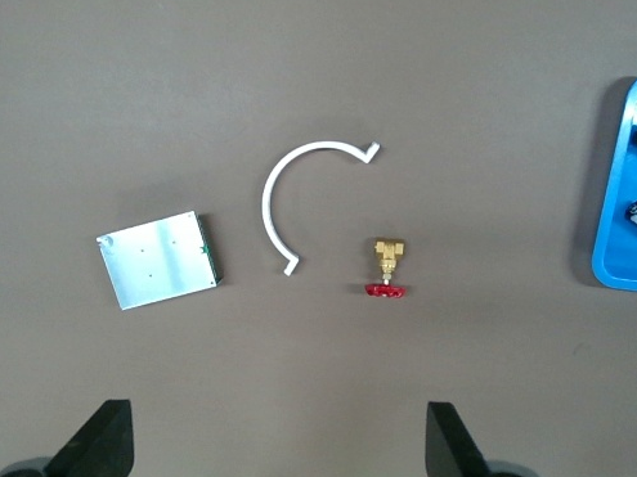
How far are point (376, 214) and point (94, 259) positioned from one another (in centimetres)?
37.8

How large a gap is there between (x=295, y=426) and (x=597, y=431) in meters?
0.42

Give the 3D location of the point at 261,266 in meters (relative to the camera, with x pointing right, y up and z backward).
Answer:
(-0.075, -0.037, -0.657)

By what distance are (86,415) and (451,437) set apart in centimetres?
70.3

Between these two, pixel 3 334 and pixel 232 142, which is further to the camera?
pixel 3 334

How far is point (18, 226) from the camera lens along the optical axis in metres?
0.65

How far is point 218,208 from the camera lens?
0.65 m

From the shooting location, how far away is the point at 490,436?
27.29 inches

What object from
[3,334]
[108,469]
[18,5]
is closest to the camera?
[108,469]

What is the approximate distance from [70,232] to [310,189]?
0.32 meters

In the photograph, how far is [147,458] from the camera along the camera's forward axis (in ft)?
2.31

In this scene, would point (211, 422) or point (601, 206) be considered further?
point (211, 422)

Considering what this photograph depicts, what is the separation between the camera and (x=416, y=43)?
2.001 feet

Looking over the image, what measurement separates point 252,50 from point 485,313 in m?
0.45

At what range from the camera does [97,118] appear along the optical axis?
0.63 metres

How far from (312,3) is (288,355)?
45.2 centimetres

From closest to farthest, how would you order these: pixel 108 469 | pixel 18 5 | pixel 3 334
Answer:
pixel 108 469 → pixel 18 5 → pixel 3 334

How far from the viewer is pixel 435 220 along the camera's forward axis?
645 millimetres

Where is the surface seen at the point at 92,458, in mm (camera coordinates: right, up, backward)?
(-56, -55, -122)

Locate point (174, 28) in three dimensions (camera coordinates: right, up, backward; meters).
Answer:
(-0.178, 0.258, -0.610)

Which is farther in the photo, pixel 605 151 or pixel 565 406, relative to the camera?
pixel 565 406

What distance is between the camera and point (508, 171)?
634 millimetres

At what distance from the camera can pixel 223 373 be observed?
0.68m
